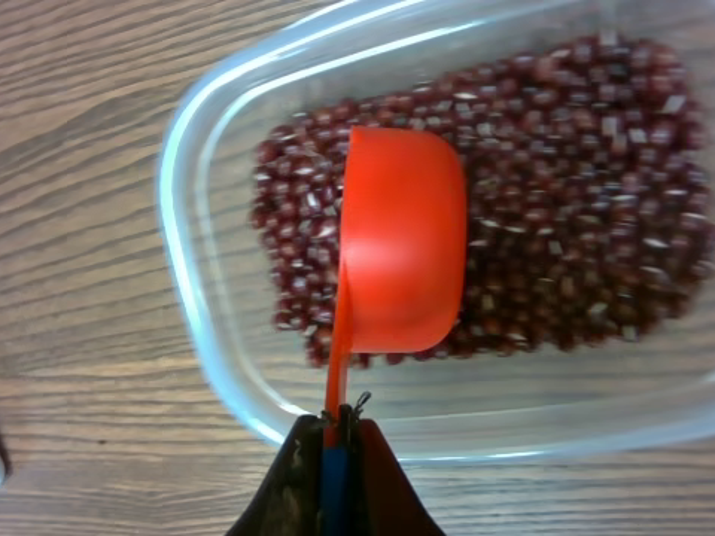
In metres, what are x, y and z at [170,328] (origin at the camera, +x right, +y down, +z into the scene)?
(-0.087, 0.028, 0.223)

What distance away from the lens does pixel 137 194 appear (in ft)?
0.691

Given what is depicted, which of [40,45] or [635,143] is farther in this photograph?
[40,45]

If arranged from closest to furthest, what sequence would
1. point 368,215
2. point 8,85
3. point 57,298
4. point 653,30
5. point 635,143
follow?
point 368,215, point 635,143, point 653,30, point 8,85, point 57,298

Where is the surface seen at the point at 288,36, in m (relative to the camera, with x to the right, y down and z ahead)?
(-0.027, -0.088, 0.183)

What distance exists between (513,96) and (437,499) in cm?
17.3

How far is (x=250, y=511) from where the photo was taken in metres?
0.060

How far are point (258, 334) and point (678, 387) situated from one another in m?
0.171

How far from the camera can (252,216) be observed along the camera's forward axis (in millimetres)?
163

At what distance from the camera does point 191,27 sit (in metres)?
0.189

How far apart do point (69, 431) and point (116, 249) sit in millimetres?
108

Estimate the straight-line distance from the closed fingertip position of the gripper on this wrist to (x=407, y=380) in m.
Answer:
0.115

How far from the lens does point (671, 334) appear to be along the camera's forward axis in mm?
182

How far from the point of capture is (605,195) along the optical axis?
144mm

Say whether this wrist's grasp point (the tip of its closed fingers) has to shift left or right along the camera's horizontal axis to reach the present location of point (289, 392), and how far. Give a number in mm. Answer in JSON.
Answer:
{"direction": "left", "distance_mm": 29}

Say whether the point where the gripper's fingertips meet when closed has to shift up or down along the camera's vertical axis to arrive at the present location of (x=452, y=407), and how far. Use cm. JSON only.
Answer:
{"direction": "down", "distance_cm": 2.5}

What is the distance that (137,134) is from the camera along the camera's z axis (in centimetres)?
20.4

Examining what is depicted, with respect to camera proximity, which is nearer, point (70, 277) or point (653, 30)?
point (653, 30)

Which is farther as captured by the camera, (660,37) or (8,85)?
(8,85)

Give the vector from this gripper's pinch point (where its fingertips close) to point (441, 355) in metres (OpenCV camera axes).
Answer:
(0.031, -0.005, 0.071)

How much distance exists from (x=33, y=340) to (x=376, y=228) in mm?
223

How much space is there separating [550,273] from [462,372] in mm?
66

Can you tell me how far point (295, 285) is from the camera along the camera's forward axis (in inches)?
6.56

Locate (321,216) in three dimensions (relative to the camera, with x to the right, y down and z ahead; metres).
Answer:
(-0.012, -0.017, 0.160)

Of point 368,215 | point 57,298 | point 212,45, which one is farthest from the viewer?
point 57,298

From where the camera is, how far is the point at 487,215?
6.14 inches

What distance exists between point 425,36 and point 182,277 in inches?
4.73
